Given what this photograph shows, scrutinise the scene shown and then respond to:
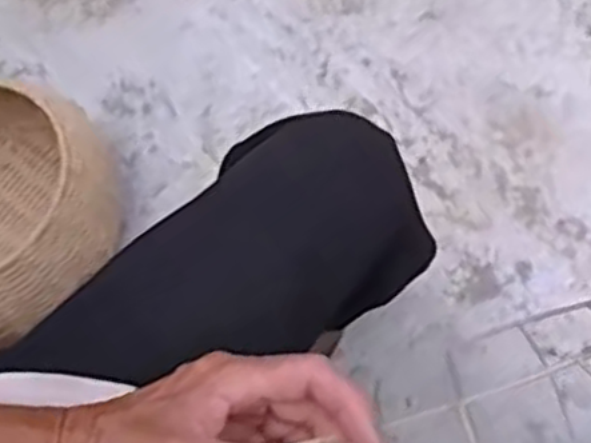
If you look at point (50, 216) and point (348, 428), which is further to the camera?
point (50, 216)

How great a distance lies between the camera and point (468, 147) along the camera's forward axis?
1.122 m

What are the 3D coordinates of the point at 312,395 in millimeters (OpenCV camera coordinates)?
(7, 73, 387)

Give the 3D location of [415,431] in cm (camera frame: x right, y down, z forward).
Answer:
(12.1, 21.2, 93.4)

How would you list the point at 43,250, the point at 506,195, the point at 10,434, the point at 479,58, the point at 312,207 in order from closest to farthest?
the point at 10,434 < the point at 312,207 < the point at 43,250 < the point at 506,195 < the point at 479,58

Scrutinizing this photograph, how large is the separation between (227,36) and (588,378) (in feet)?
2.035

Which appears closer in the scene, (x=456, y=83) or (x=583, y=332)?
(x=583, y=332)

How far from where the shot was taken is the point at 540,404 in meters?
0.941

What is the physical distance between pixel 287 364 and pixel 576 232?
737 mm

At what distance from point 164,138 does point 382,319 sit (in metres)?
0.351

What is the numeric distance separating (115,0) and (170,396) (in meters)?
0.984

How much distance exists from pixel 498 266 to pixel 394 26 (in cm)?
37.4

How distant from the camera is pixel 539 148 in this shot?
112.3 centimetres

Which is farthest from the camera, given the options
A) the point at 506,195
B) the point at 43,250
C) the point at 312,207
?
the point at 506,195

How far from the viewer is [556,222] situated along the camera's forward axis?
3.479ft

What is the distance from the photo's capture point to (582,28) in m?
1.224

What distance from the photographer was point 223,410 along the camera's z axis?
383 millimetres

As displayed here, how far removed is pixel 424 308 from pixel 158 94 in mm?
435

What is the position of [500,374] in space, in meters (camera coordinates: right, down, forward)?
(0.218, 0.163, 0.990)

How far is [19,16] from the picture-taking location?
1250mm

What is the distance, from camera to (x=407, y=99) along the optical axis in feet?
3.783

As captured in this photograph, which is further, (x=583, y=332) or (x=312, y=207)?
(x=583, y=332)

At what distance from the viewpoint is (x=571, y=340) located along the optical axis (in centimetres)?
99.2
